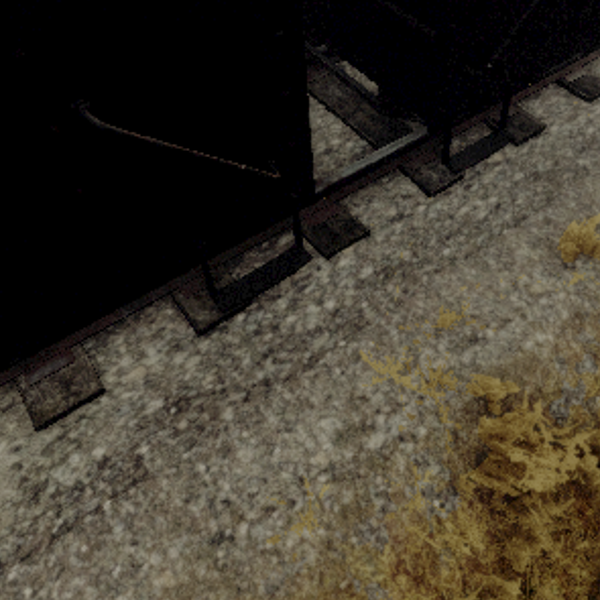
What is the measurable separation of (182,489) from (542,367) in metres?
2.44

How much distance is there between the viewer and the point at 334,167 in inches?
215

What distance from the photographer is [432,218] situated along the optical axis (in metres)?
5.06

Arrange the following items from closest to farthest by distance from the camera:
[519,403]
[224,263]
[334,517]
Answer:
[334,517]
[519,403]
[224,263]

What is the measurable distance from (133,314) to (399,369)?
1.85m

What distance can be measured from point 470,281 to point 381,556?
1.93m

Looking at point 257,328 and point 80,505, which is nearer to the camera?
point 80,505

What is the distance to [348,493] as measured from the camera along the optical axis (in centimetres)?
415

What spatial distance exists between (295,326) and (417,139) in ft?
6.25

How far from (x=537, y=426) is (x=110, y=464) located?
8.35 ft

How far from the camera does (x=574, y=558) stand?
4276 millimetres

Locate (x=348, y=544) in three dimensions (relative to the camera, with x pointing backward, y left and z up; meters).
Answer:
(-4.08, -0.32, -1.34)

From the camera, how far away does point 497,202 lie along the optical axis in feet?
16.9

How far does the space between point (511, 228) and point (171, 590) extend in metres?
3.34

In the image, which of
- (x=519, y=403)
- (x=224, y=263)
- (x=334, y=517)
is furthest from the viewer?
(x=224, y=263)

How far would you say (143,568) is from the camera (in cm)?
402

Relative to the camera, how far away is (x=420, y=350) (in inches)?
180

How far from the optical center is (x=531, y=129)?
5.48 metres

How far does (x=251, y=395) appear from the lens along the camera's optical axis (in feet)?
14.7

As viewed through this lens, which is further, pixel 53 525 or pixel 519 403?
pixel 519 403

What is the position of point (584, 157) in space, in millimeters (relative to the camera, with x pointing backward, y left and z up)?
(-5420, -2568, 1275)

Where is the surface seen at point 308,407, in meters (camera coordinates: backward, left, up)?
(-4.44, -0.09, -0.64)
